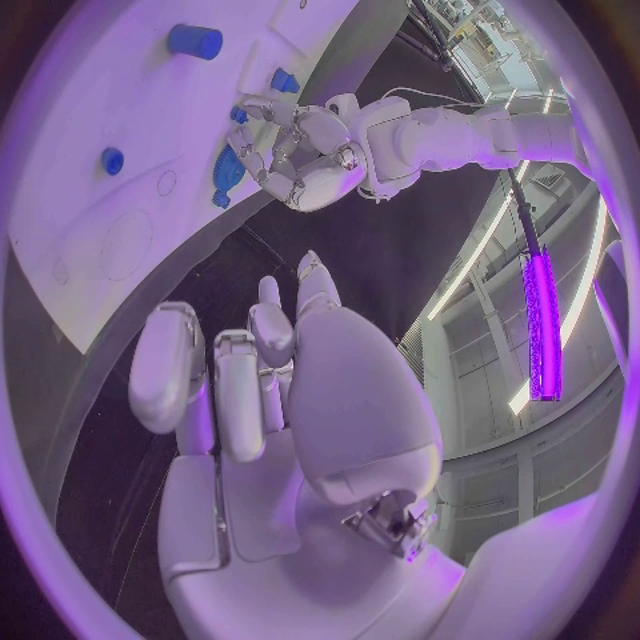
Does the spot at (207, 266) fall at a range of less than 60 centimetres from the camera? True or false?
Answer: false
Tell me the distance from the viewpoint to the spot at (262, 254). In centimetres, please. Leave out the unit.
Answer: 99.1
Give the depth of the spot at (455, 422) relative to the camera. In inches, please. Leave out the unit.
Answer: 68.2
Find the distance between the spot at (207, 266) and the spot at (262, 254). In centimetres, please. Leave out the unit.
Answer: 32.3
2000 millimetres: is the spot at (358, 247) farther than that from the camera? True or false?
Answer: false
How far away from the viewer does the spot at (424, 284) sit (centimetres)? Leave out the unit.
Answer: 103.8
